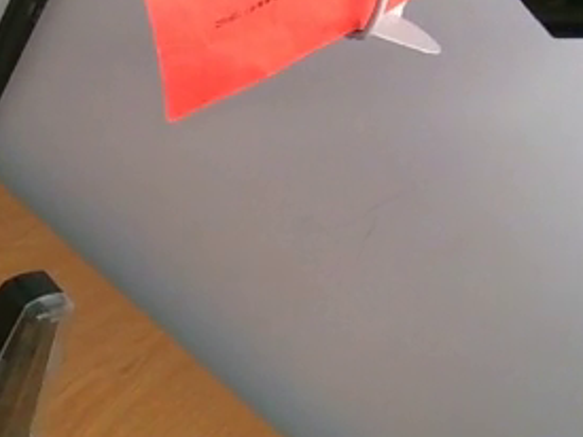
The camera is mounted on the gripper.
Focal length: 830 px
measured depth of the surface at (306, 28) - 0.21 m
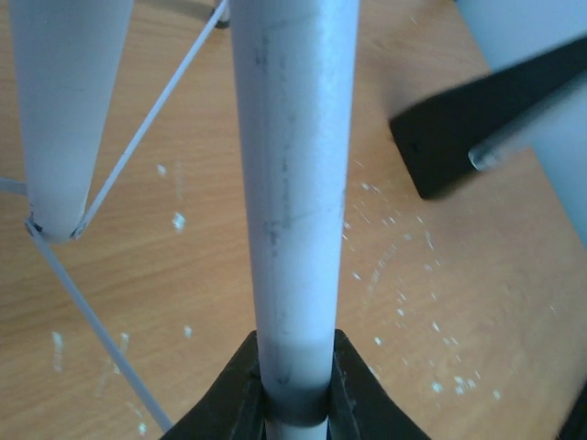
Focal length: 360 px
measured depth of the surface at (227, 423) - 0.05 m
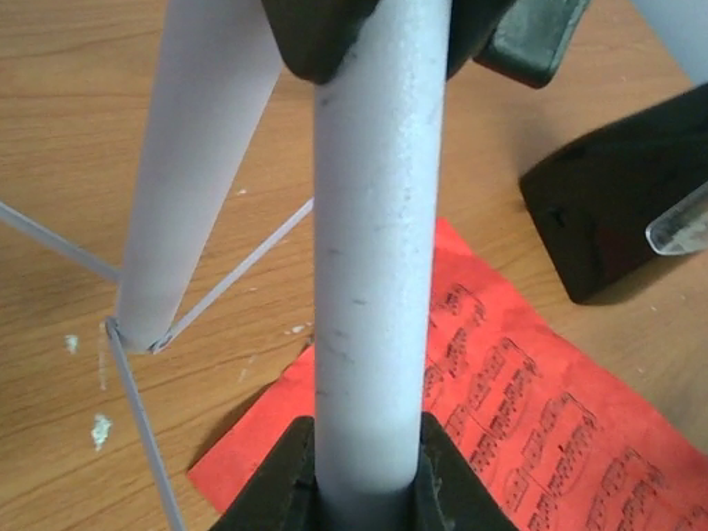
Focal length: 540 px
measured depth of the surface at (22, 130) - 0.26 m
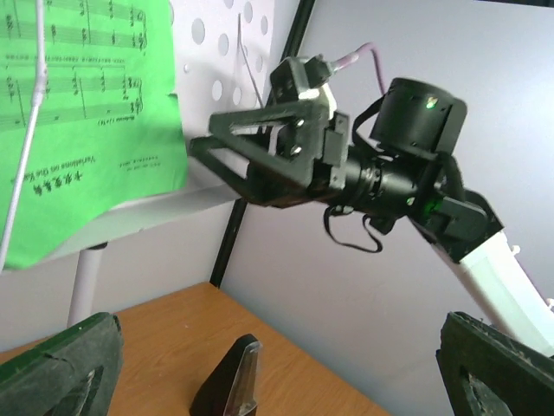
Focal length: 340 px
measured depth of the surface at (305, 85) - 0.28 m
